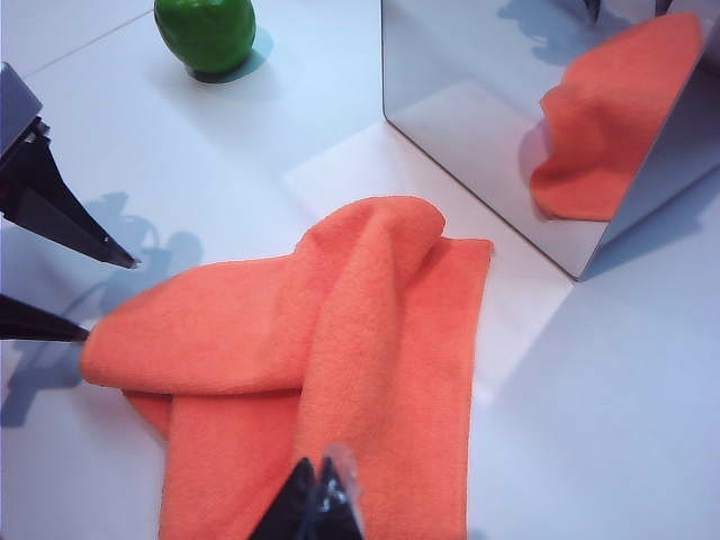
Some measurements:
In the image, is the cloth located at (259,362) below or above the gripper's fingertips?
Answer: The cloth located at (259,362) appears above the gripper's fingertips in the image.
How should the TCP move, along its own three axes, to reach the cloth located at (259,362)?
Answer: Move 52 mm left, 105 mm down and 145 mm forward.
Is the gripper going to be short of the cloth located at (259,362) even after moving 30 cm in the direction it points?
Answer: nope
